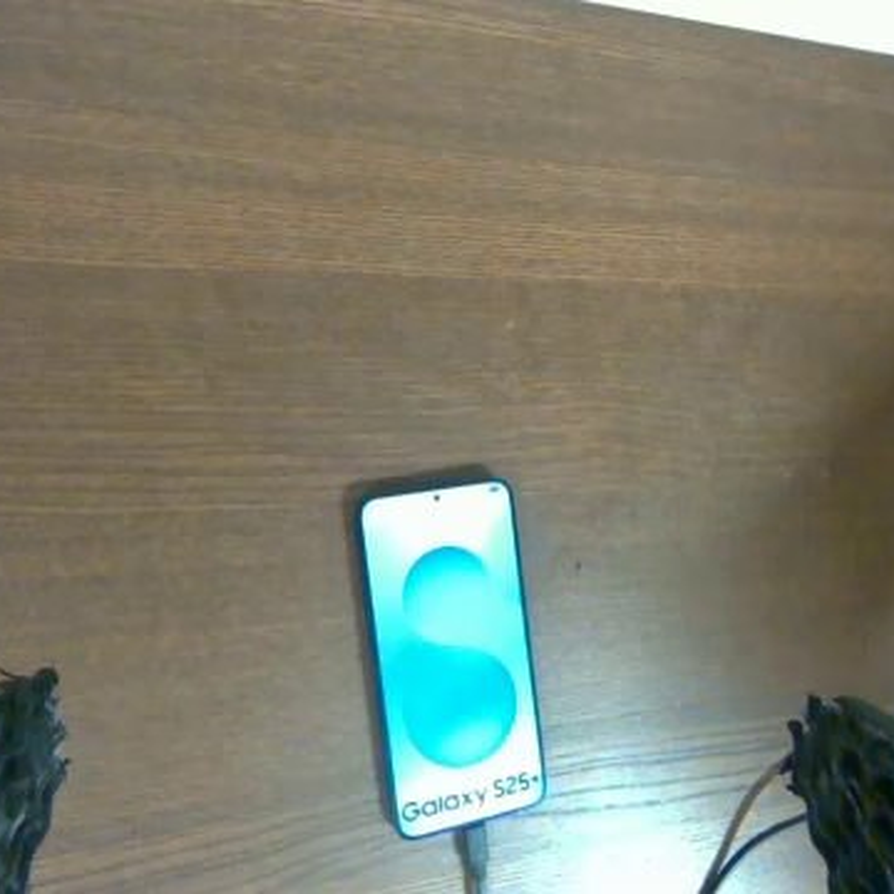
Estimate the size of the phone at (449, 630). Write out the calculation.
Real size ≈ 15.5 cm
Endpoints: (432, 489), (473, 820)
Apparent size = √((473 − 432)² + (820 − 489)²) = 334 px
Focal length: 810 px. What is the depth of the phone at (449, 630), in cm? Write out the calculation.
Distance = focal length × real size / apparent size = 810 × 15.5 / 334 = 37.6 cm
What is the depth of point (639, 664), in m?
0.416
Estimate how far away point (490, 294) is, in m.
0.396
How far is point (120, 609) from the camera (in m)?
0.336
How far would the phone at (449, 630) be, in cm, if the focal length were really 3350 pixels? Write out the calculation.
Distance = focal length × real size / apparent size = 3350 × 15.5 / 334 = 155.5 cm
